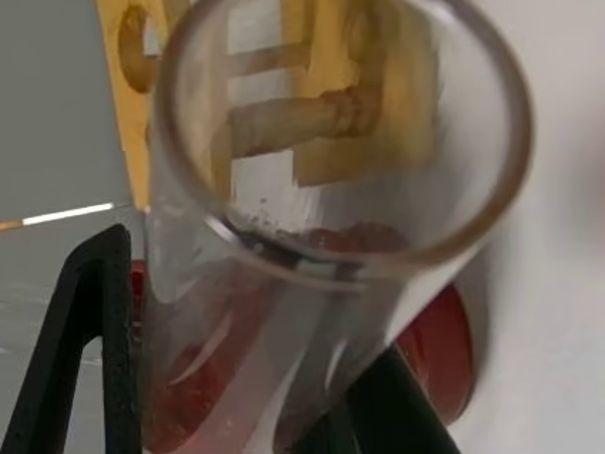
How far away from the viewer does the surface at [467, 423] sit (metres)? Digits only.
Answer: 0.296
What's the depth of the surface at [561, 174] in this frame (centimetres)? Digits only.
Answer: 25.3
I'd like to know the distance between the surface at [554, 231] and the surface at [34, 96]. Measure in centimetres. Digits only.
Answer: 26.5
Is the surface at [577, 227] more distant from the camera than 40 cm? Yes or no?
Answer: No.
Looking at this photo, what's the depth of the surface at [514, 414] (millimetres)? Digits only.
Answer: 280
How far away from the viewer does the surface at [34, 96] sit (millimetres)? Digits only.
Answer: 429
